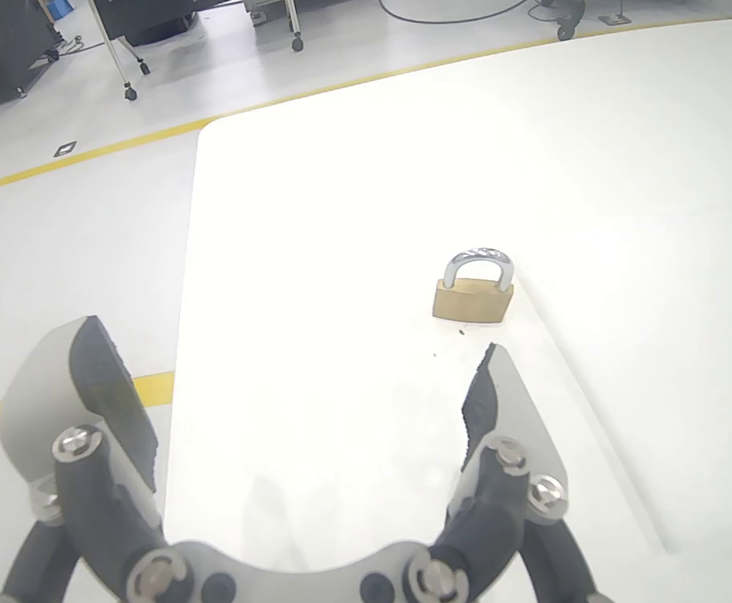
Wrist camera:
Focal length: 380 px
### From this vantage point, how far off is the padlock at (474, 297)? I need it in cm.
25.2 cm.

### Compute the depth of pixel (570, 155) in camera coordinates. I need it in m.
0.362 m.

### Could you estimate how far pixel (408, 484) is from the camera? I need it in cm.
21.1 cm.

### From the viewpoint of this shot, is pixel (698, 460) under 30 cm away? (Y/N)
Y.

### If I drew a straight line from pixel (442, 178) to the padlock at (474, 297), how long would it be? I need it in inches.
5.9 in.

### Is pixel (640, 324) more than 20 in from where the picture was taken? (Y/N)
N.

